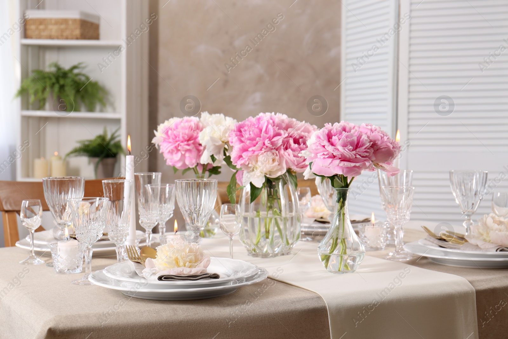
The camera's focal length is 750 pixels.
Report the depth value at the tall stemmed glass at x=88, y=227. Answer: Roughly 122 centimetres from the viewpoint.
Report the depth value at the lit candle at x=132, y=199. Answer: Roughly 132 centimetres from the viewpoint.
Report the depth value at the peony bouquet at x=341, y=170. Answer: Roughly 121 centimetres from the viewpoint.
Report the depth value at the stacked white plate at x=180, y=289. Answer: Roughly 109 centimetres from the viewpoint.
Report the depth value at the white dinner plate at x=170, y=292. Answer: Roughly 109 centimetres from the viewpoint.
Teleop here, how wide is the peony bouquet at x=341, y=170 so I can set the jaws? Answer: I'd estimate 15 centimetres.
